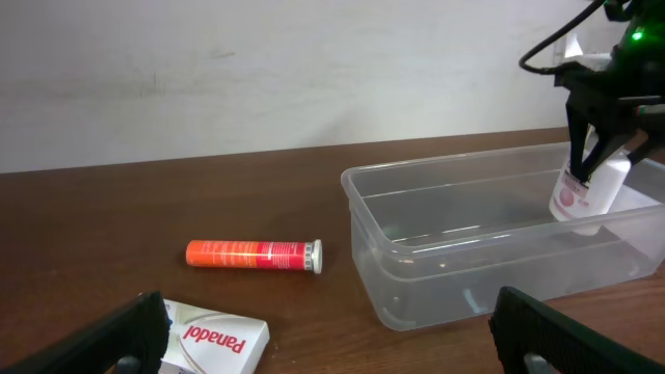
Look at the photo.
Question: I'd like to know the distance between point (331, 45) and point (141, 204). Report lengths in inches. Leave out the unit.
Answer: 15.2

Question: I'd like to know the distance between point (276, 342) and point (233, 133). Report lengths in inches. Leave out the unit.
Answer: 16.3

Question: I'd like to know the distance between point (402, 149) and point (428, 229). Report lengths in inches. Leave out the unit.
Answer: 10.6

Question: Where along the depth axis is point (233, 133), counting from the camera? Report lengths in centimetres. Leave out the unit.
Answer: 60.3

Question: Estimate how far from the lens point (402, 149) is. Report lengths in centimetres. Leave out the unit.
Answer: 63.0

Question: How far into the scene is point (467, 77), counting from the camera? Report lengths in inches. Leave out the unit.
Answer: 25.3

